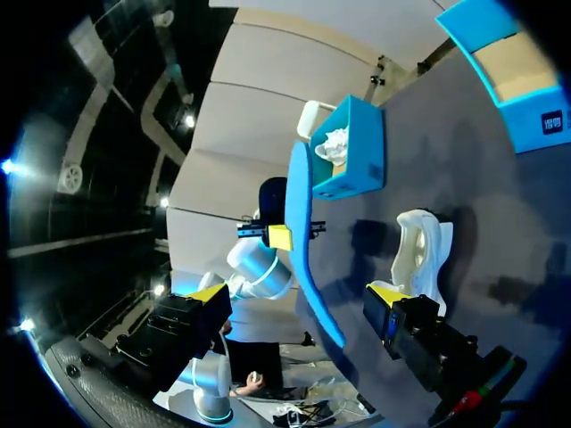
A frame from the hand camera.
For pixel (x=359, y=235) versus the insole near (x=302, y=224), closer to the camera is the insole near (x=302, y=224).
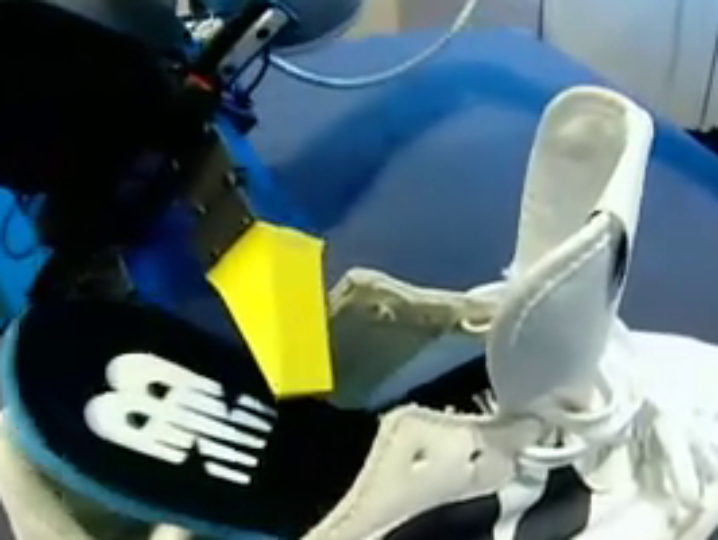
For pixel (x=365, y=203) versus pixel (x=589, y=44), closer to the camera is pixel (x=365, y=203).
